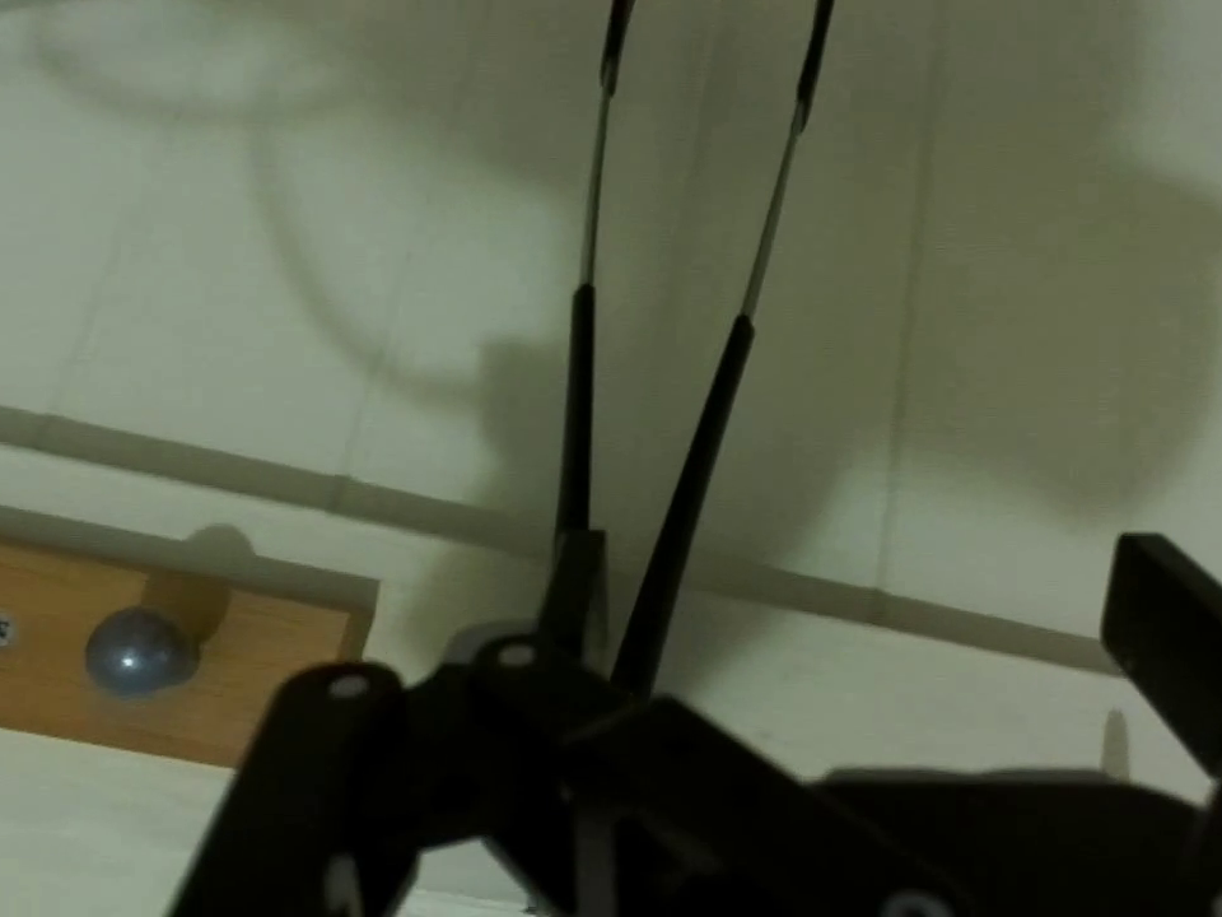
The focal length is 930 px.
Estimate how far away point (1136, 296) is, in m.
0.345
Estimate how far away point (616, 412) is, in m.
0.300
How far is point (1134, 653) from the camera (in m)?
0.151
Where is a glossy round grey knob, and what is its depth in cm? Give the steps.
Position in the image: (141, 653)
Endpoints: (127, 609), (153, 690)
Apparent size = sqrt((153 - 127)**2 + (690 - 609)**2) = 85 px
Real size ~ 1.8 cm
Distance from the camera = focal length * real size / apparent size = 930 * 1.8 / 85 = 19.7 cm
